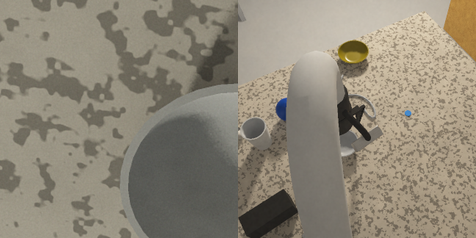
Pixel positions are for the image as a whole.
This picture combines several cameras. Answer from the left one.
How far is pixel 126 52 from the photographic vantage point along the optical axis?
15.1cm

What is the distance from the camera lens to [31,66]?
0.16m

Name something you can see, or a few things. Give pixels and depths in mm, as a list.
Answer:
- bowl (233, 180): 161 mm

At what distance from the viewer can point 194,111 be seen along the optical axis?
14.6cm

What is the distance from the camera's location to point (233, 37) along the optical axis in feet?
0.47

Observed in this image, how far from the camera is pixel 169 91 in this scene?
154mm

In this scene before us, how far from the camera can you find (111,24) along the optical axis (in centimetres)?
14.7

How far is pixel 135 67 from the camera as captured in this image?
0.15 metres
